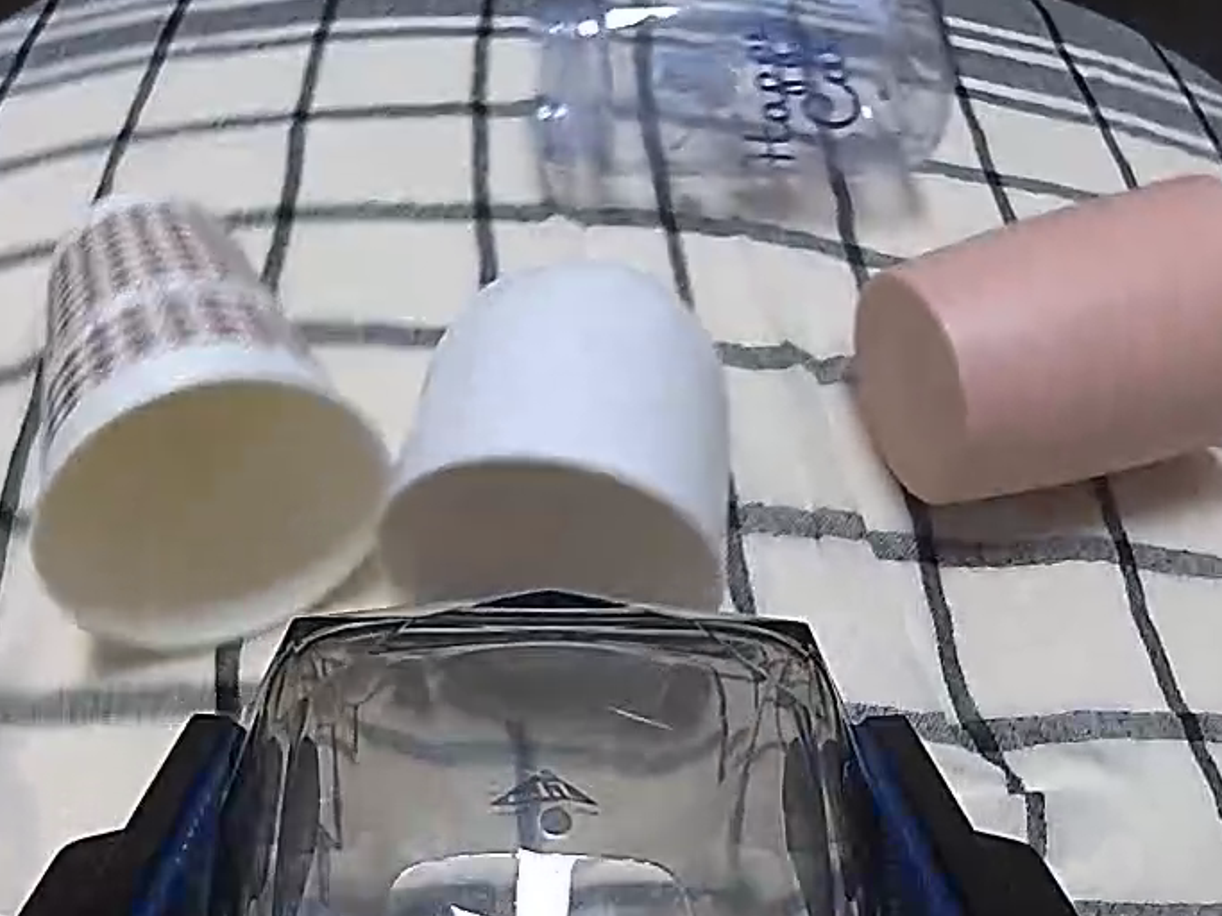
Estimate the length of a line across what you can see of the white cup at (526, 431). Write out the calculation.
True size ≈ 6.2 cm
Endpoints: (408, 429), (729, 437)
Size in pixels = sqrt((729 - 408)^2 + (437 - 429)^2) = 321 px
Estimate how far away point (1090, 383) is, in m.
0.229
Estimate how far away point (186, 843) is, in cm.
8.8
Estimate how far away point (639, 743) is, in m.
0.095
